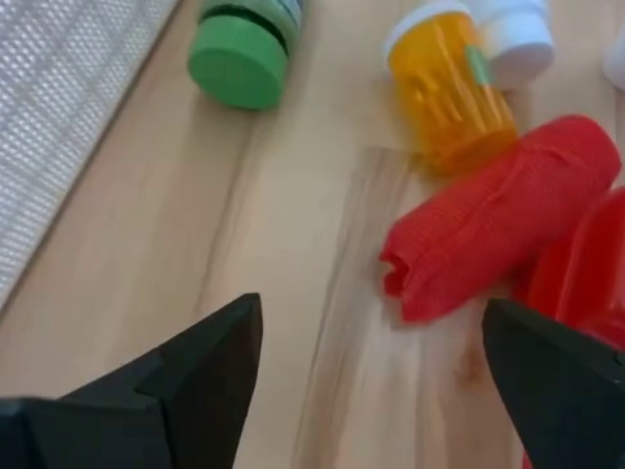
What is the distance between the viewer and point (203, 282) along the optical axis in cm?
20.1

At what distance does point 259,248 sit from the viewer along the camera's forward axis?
206 millimetres

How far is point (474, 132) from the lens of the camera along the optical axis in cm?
18.7

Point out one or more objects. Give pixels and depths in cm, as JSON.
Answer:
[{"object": "red roll", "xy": [500, 215], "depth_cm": 16.3}]

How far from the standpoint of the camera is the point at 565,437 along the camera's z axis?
0.233 ft

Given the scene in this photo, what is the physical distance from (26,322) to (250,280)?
101 millimetres

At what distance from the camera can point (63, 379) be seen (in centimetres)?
18.8

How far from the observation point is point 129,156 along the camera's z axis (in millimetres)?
226

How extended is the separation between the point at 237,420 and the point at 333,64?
0.200m

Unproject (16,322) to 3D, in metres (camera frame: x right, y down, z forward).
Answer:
(-0.132, 0.039, 0.194)

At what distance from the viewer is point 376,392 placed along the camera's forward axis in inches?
7.20

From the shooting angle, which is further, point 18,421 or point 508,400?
point 508,400

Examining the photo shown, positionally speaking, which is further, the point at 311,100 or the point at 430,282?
the point at 311,100

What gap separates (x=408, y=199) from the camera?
0.208m

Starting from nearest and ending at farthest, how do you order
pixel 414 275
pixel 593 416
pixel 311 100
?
pixel 593 416
pixel 414 275
pixel 311 100

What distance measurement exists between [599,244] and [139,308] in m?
0.186

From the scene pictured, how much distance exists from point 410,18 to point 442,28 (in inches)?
0.67

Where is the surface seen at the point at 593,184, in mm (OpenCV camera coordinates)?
(119, -21, 171)
